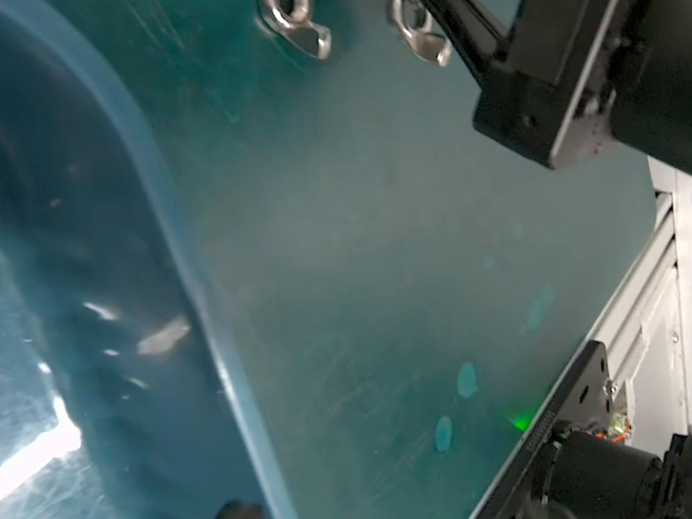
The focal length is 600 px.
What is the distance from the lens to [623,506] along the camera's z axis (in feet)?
1.09

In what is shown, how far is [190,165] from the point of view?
7.15 inches

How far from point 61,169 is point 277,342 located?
0.346 feet

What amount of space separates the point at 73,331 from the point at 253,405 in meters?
0.06

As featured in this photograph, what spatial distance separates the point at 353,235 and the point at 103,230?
0.399ft

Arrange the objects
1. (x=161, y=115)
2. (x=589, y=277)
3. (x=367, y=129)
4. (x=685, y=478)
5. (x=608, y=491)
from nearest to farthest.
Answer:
(x=161, y=115), (x=367, y=129), (x=685, y=478), (x=608, y=491), (x=589, y=277)

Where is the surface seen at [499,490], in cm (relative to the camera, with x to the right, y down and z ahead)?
(8.8, 12.0, 33.9)

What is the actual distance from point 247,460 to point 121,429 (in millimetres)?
51

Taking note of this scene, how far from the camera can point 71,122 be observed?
4.37 inches

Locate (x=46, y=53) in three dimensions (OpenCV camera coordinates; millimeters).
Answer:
(-47, -31, 96)

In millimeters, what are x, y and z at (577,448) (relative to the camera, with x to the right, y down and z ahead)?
(143, 107, 363)

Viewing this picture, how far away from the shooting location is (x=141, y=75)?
16.8 cm

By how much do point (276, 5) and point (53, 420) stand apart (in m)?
0.13

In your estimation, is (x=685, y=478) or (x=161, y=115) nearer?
(x=161, y=115)

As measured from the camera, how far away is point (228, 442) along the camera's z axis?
13.5cm

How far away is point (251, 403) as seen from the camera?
5.13 inches

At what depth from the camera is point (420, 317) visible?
0.892ft

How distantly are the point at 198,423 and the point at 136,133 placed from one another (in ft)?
0.21

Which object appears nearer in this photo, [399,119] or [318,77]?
[318,77]

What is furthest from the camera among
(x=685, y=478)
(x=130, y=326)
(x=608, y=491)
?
(x=608, y=491)

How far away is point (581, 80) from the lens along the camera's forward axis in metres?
0.14

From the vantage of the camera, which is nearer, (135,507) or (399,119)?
(135,507)

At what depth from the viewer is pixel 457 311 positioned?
293 millimetres
